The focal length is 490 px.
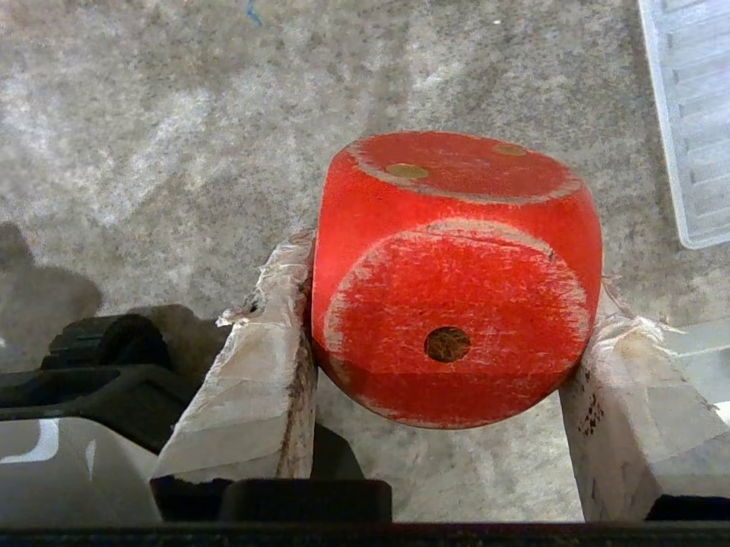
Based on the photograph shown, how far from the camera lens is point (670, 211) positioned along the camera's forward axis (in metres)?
0.475

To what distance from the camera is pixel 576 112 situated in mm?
465

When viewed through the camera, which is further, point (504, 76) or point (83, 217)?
point (83, 217)

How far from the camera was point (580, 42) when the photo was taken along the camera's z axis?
45.1cm

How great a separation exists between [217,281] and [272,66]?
9.21 inches

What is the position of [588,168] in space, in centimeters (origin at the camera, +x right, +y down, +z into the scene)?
(22.3, -10.5, 47.4)

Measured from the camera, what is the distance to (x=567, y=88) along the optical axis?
1.512 feet

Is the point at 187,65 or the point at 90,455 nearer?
the point at 90,455

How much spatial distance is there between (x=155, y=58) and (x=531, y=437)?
0.572m

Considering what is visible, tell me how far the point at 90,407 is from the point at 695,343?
551mm

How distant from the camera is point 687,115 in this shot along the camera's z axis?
17.82 inches

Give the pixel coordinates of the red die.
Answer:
[454,278]

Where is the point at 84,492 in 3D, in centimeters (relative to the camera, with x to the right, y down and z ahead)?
(-18.4, 14.4, 32.7)

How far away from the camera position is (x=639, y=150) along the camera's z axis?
0.465 meters

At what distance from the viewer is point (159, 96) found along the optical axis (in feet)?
1.672

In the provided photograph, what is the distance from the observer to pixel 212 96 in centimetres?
50.3

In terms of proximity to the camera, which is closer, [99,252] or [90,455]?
[90,455]

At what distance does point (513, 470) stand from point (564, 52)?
0.455m
